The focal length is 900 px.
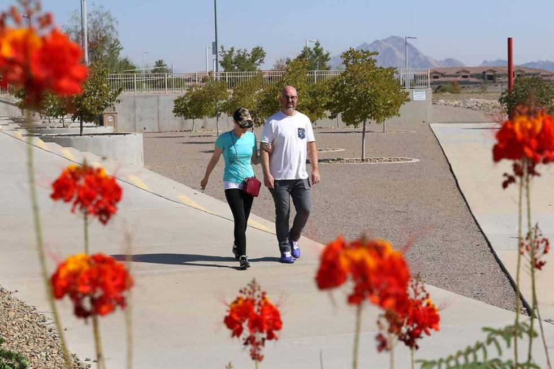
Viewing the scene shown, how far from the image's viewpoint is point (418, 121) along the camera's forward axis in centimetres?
4950

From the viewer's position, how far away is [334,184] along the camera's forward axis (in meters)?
18.3

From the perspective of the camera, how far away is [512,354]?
5.50 metres

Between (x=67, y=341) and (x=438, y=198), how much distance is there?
34.6ft

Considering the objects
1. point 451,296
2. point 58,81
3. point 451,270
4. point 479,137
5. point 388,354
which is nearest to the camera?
point 58,81

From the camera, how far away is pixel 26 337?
5754 millimetres

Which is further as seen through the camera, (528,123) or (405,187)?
(405,187)

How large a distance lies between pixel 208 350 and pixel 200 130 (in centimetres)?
4235

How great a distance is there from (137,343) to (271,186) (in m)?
2.83

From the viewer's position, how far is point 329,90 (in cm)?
3028

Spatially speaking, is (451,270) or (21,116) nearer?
(451,270)

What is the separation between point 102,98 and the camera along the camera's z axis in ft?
80.0

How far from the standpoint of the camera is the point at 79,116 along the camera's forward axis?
24391 millimetres

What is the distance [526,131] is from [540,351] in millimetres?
3592

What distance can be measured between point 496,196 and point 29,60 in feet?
47.1

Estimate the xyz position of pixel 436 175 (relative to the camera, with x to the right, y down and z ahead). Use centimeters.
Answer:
(349, -20, 1959)

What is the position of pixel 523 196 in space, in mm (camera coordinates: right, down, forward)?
(4197, 202, 15242)

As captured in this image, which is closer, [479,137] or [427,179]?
[427,179]

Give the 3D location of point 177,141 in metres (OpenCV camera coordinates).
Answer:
(-4.09, -1.76, 36.72)

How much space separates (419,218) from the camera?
1312 centimetres

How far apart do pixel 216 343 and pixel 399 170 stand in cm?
1566

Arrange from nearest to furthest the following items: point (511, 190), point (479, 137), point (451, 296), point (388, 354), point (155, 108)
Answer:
point (388, 354) < point (451, 296) < point (511, 190) < point (479, 137) < point (155, 108)

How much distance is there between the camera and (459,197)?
15.6m
